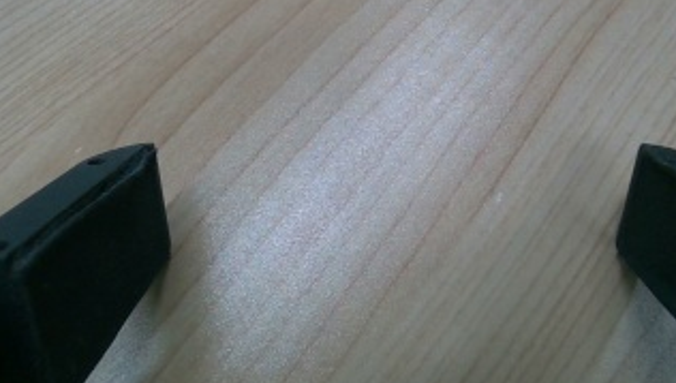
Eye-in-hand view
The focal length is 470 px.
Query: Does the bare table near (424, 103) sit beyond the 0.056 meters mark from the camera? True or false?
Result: true
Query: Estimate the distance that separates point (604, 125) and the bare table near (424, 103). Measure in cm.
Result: about 4.3 centimeters
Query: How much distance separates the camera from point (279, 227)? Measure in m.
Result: about 0.101 meters
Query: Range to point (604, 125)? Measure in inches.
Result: about 4.1 inches
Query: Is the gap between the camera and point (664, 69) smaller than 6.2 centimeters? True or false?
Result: false
